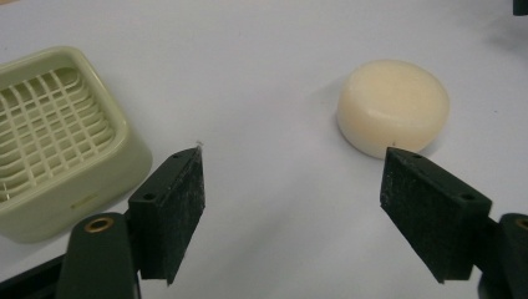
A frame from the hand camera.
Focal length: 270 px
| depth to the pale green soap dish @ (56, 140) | 17.0 cm |
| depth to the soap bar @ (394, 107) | 16.0 cm |
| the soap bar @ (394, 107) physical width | 6.4 cm |
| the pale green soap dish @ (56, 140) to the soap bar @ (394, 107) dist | 21.0 cm |
